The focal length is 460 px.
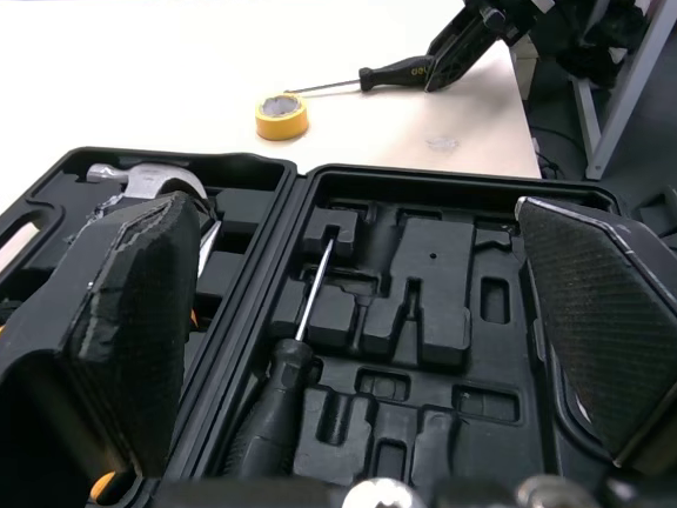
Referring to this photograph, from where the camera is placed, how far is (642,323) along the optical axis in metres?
0.06

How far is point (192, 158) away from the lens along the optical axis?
1.099ft

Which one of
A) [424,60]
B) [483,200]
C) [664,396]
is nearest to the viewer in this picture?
[664,396]

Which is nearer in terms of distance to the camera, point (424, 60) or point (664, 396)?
point (664, 396)

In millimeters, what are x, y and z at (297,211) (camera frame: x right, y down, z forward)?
(-25, -27, 288)

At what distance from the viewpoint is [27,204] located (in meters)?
0.31

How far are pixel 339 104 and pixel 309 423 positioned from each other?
31.4 centimetres

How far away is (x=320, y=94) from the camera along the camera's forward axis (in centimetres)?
44.7

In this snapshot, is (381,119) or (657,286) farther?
(381,119)

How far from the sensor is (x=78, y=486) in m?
0.06

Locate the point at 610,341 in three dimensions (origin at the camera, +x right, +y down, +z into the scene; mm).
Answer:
(41, 13, 70)

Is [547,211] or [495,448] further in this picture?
[495,448]

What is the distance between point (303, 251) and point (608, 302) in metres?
0.22

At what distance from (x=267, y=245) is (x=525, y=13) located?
0.911 feet

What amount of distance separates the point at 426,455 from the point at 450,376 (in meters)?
0.04

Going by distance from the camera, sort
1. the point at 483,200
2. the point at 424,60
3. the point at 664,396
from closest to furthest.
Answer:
the point at 664,396 < the point at 483,200 < the point at 424,60

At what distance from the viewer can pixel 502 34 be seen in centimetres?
37.4

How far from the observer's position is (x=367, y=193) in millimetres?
310

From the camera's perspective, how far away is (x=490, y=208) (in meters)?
0.30

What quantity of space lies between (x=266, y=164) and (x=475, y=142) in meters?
0.17

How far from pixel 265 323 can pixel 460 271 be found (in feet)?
0.36

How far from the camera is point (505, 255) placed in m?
0.28

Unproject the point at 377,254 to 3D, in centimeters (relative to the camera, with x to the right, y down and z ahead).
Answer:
(2.4, 0.0, 28.4)
